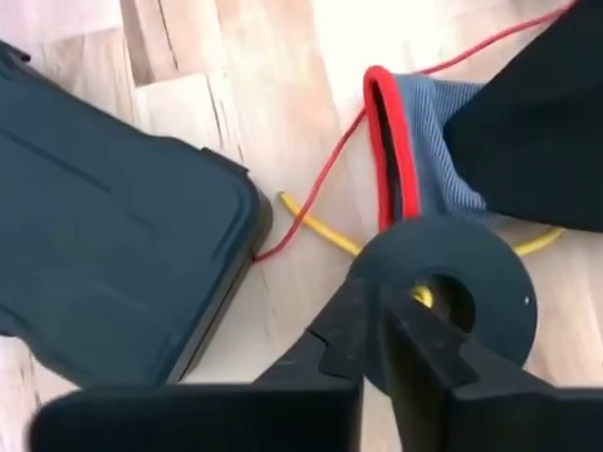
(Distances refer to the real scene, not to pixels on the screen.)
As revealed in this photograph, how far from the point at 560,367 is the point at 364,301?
12.6 centimetres

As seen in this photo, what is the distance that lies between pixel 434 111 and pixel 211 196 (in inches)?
3.64

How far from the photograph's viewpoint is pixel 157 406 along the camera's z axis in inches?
1.40

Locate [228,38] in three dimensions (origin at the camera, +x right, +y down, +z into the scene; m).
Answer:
(-0.033, -0.086, 0.191)

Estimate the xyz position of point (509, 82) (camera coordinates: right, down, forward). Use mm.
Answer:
(83, -58, 156)

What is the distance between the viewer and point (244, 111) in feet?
0.611

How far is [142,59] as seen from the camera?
0.636 ft

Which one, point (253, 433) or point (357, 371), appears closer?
point (253, 433)

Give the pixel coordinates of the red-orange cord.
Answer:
[322,176]

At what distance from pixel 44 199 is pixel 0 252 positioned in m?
0.024

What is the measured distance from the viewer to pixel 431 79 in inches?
6.42

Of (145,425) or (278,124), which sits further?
(278,124)

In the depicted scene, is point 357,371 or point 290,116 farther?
point 290,116

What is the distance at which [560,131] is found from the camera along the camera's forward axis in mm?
155

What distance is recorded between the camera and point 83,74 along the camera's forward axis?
7.73 inches

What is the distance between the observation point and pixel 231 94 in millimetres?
188

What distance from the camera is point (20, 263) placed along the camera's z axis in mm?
151

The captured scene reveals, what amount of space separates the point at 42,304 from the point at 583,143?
21.2 centimetres
